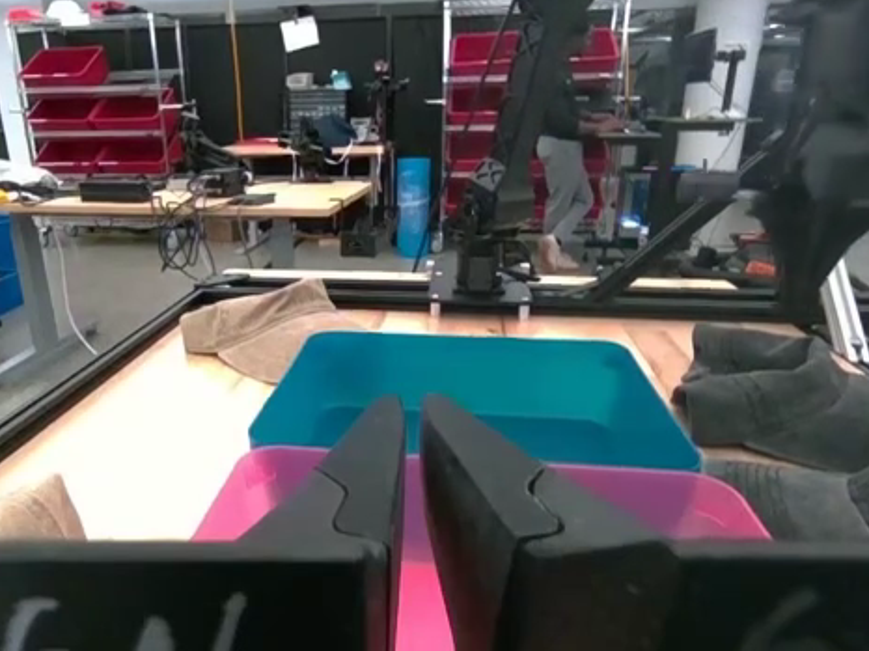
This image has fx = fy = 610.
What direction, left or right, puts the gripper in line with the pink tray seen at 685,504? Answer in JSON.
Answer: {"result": "right"}
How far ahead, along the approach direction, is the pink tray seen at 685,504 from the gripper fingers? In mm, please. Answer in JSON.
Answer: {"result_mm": 153}
